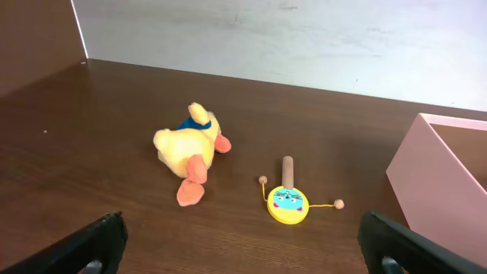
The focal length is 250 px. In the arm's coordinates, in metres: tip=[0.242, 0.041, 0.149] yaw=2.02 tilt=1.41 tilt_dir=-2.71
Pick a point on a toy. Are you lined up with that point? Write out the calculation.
Toy: pixel (186, 144)
Spot straight below the gripper: below the picture
Gap right in the picture ≈ -0.063 m
Gap up in the picture ≈ 0.186 m
Picture right, in the arm's axes = (cos(yaw), sin(yaw)) = (cos(2.02), sin(2.02)) = (-0.434, 0.901)
Picture up, in the arm's axes = (-sin(yaw), cos(yaw)) = (-0.901, -0.434)
Move = gap right · picture right + gap up · picture up = -0.063 · (-0.434, 0.901) + 0.186 · (-0.901, -0.434) = (-0.140, -0.137) m
New position = tip + move = (0.242, 0.041) + (-0.140, -0.137) = (0.102, -0.096) m
Distance to move = √((-0.140)² + (-0.137)²) = 0.196 m
Lined up (within 0.02 m)? 0.196 ≥ 0.02, so no
